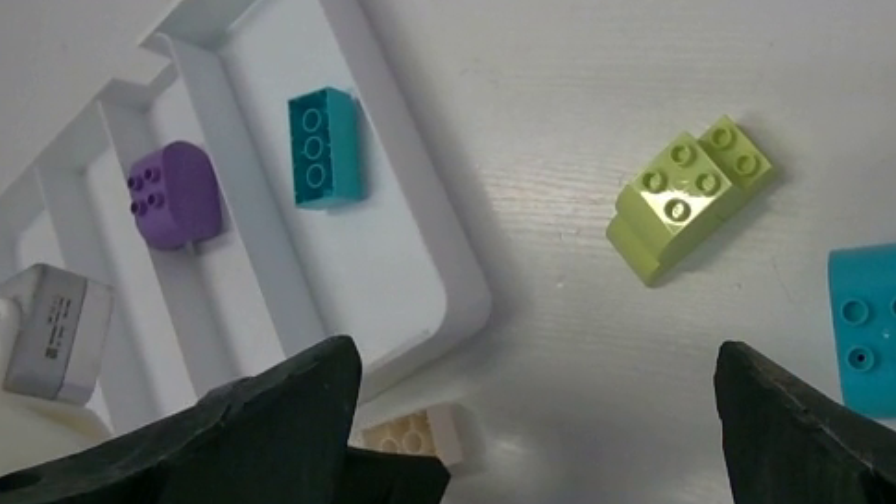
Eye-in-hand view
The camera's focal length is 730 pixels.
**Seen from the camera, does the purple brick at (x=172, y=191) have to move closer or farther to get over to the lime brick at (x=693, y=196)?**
closer

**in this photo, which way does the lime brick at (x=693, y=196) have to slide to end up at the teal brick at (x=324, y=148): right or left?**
left

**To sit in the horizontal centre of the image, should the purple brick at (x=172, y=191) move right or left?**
right

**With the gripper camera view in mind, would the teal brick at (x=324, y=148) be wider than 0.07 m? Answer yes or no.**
no

